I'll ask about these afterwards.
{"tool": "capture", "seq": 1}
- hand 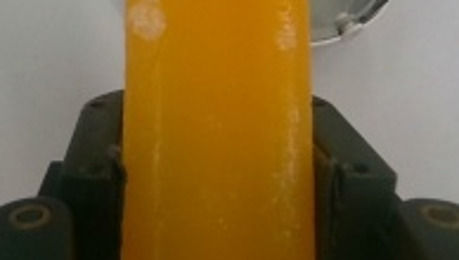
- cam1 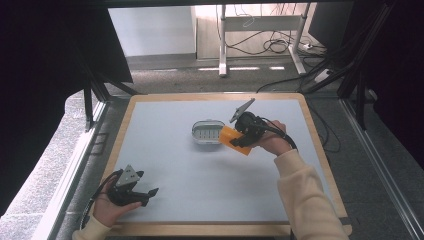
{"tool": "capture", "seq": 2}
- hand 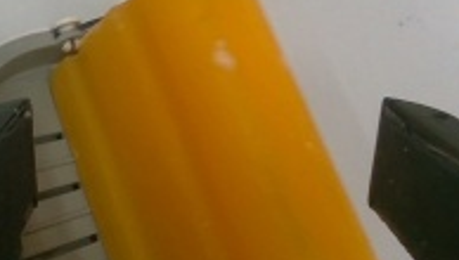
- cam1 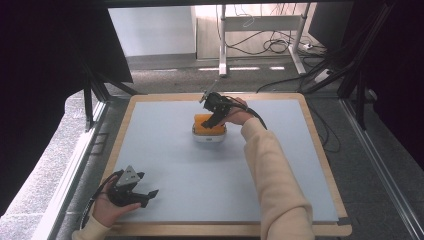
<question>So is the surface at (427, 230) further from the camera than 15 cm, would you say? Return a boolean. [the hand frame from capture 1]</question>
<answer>false</answer>
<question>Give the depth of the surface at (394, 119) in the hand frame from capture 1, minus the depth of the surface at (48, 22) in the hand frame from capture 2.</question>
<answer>5.1 cm</answer>
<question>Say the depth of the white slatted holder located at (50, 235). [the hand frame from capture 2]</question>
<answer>13.7 cm</answer>
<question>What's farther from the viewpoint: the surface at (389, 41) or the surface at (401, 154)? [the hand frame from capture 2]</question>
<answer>the surface at (389, 41)</answer>
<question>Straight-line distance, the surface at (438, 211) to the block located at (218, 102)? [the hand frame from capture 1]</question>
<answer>3.4 cm</answer>
